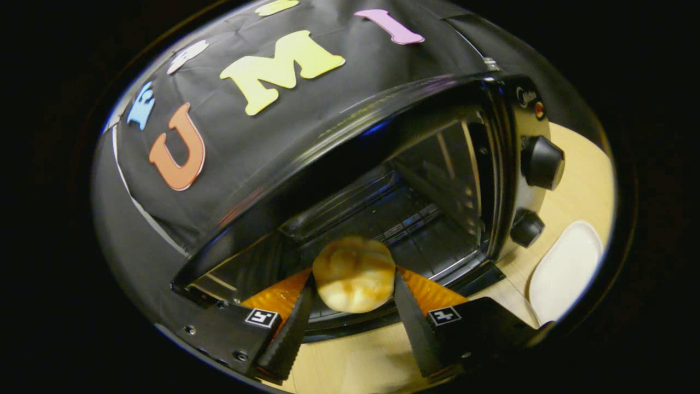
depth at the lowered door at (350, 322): 15.0 centimeters
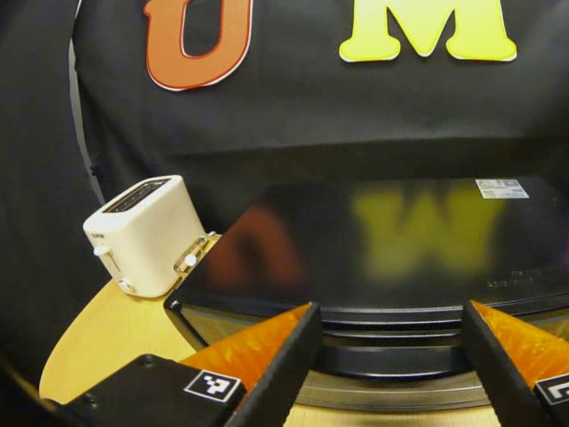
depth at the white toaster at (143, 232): 42.0 centimeters
